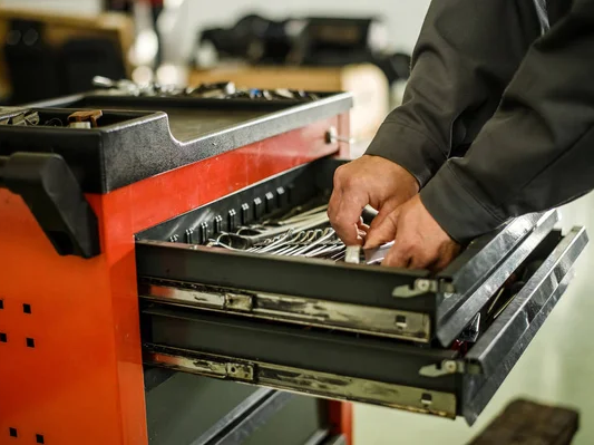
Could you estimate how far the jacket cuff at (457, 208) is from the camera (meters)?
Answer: 1.51
